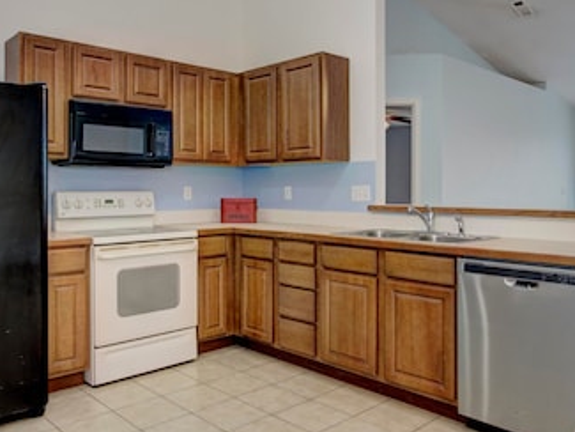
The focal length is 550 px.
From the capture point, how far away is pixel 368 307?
3166 millimetres

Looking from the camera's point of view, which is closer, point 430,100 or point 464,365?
point 464,365

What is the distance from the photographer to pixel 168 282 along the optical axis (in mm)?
3546

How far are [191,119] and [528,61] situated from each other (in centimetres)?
502

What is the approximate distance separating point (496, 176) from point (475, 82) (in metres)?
1.19

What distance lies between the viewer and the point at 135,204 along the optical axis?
391cm

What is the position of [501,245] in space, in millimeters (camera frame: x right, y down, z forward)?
(1054, 142, 2811)

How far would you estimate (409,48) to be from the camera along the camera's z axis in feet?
20.4

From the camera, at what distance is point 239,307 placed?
402cm

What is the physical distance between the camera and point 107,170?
387 centimetres

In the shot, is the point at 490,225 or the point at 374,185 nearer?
the point at 490,225

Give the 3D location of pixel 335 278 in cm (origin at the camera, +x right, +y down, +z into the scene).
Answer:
(28, 38, 335)

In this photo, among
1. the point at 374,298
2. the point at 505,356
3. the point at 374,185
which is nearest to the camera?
the point at 505,356

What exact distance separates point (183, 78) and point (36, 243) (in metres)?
1.78

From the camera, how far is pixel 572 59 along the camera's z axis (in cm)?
694

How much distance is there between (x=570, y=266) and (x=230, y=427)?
5.67 ft

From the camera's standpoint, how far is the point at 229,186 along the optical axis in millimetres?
4713

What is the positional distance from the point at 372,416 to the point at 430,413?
1.05ft

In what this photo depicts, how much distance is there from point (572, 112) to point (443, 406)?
25.4ft

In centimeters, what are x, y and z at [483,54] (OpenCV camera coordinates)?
(247, -206, 712)

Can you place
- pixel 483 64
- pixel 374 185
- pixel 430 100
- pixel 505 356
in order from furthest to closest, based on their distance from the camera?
pixel 483 64 > pixel 430 100 > pixel 374 185 > pixel 505 356

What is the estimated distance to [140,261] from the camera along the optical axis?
3377 mm

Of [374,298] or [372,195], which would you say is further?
[372,195]
